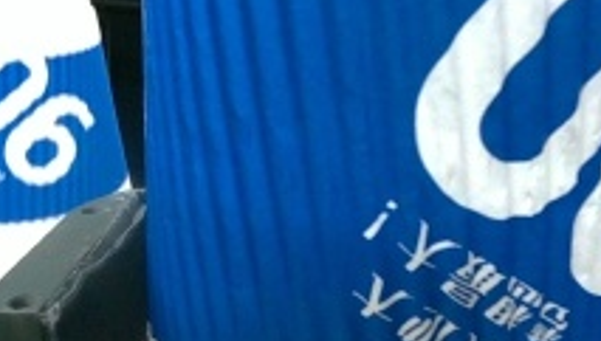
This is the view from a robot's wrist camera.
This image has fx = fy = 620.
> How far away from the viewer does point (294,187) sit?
56 millimeters.
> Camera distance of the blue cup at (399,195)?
54 millimeters.
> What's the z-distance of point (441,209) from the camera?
55 millimeters.
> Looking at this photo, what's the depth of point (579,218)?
59 millimeters.
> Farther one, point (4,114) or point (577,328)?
Point (4,114).
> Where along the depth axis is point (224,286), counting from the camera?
62 millimeters.
